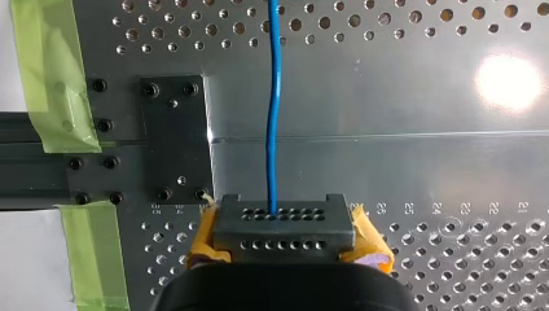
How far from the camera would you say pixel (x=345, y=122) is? 0.284 m.
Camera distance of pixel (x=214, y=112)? 0.293 m.
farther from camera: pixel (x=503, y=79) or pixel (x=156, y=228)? Pixel (x=156, y=228).
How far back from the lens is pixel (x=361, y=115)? 0.281 m.
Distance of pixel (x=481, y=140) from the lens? 0.275 m.
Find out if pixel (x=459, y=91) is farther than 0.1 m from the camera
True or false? True.
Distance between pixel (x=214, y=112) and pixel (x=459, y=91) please 0.174 m.
